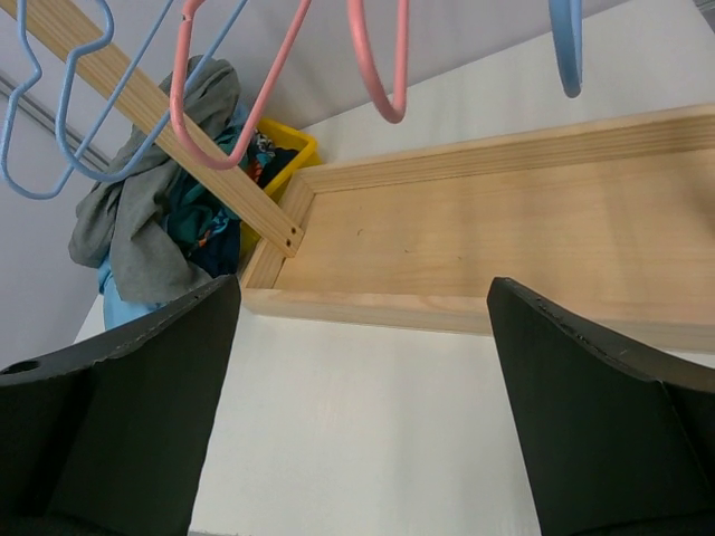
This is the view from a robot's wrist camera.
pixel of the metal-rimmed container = no metal-rimmed container visible
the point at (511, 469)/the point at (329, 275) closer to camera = the point at (511, 469)
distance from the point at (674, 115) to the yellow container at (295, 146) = 23 in
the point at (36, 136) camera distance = 36 in
